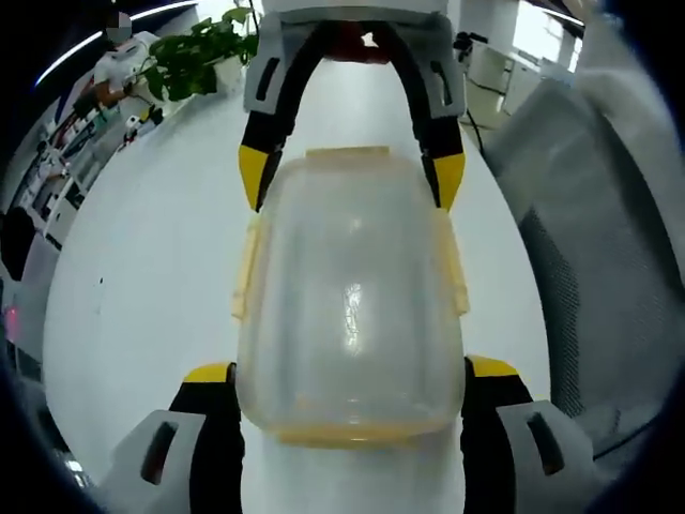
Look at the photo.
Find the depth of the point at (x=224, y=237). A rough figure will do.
Its depth is about 8 inches.
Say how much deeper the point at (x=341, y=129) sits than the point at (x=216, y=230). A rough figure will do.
That's about 3 inches.
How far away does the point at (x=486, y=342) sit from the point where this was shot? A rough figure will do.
Its depth is about 6 inches.
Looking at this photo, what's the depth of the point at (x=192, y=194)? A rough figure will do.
The point at (x=192, y=194) sits about 10 inches away.
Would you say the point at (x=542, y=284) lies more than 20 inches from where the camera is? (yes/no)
No
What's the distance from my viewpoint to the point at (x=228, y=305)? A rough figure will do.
Approximately 7 inches.
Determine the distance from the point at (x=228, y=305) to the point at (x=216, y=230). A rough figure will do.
I get 4 inches.
